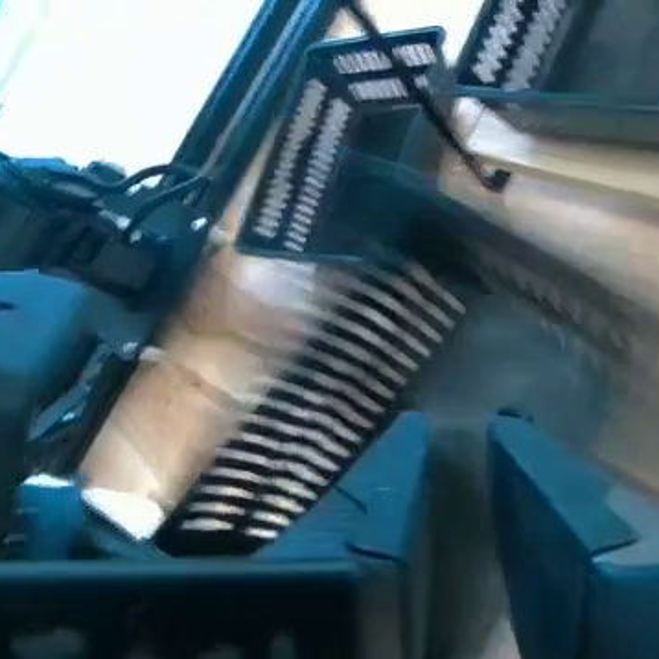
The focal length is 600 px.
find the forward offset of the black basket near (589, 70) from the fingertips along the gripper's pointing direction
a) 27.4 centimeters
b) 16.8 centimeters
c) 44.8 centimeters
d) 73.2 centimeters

a)

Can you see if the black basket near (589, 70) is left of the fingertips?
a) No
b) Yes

a)

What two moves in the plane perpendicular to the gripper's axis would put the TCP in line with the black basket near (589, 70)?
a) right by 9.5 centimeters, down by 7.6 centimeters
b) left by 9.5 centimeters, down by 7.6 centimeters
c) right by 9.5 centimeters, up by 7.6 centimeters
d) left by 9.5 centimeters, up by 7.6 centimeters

c)

